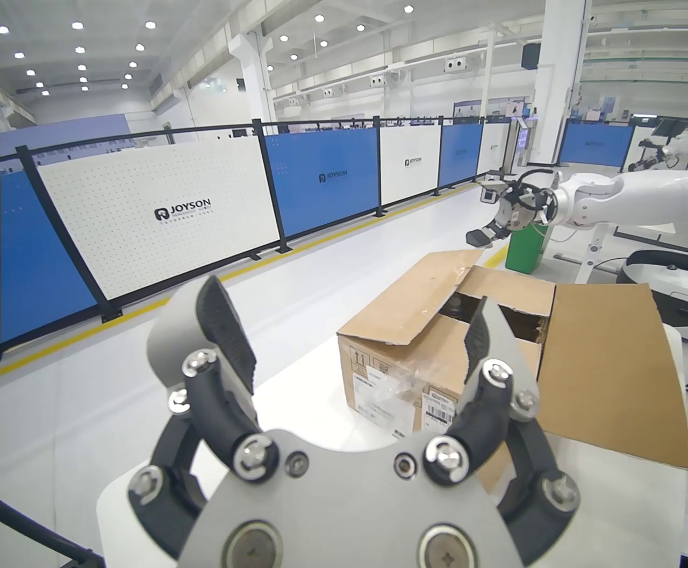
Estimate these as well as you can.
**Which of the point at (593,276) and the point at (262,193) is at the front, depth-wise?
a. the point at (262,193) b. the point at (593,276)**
b

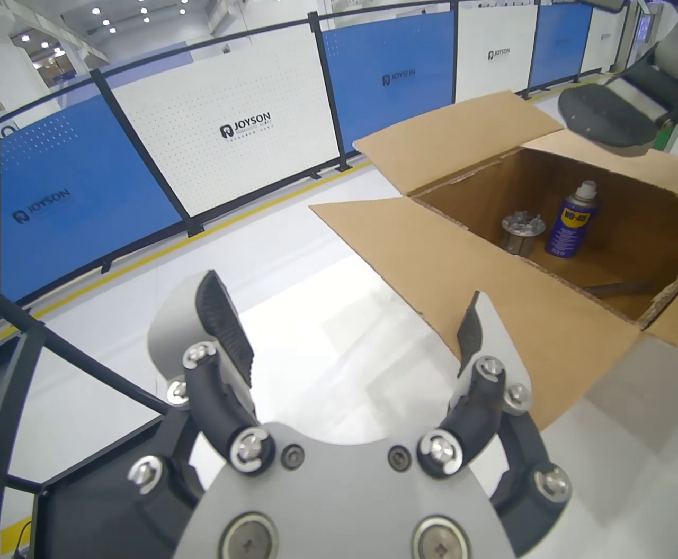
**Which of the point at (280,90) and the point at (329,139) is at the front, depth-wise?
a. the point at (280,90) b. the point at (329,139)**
a

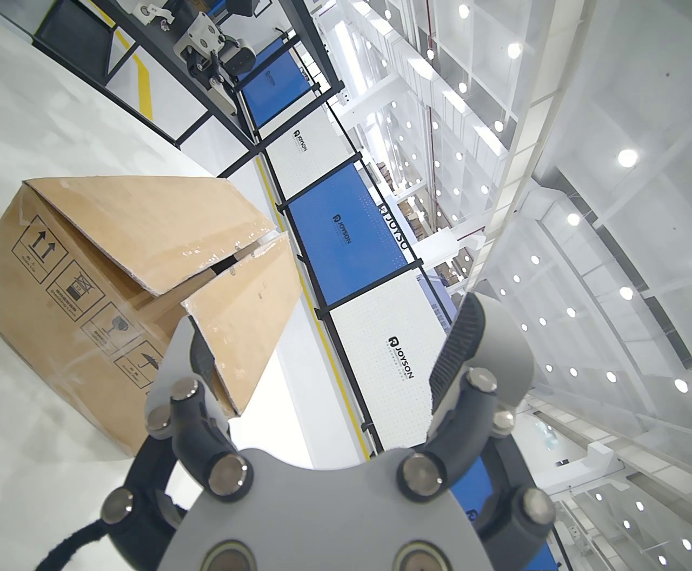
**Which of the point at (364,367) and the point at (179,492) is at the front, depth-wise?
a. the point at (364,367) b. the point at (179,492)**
b

